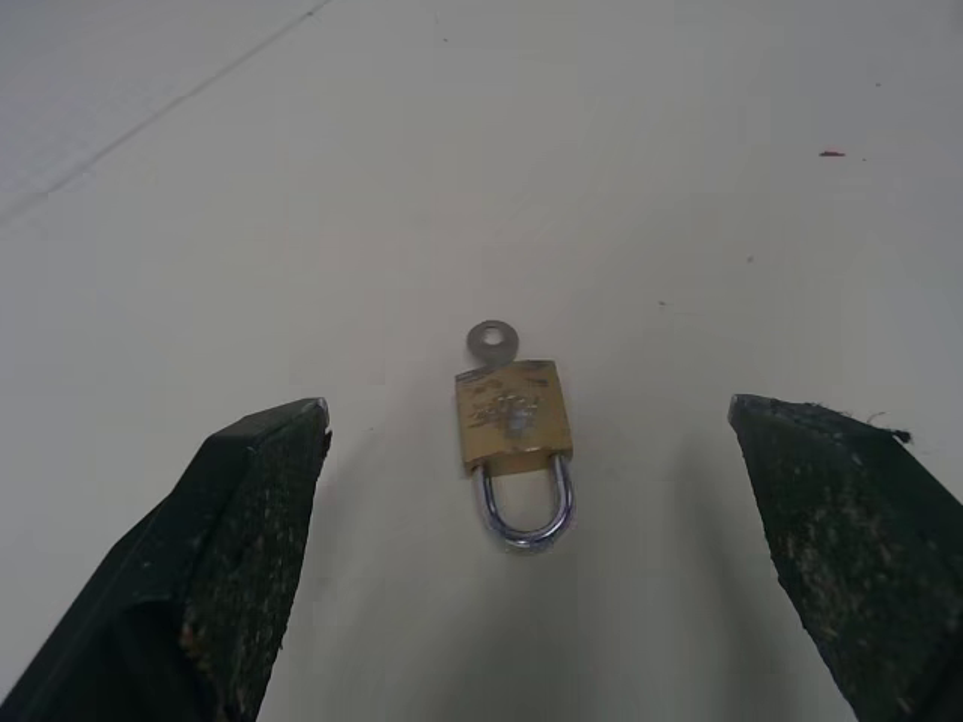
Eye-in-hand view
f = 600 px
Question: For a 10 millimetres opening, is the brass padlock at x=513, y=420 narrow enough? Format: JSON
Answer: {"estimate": false}

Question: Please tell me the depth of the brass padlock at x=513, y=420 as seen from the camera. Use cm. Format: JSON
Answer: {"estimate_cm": 12.6}

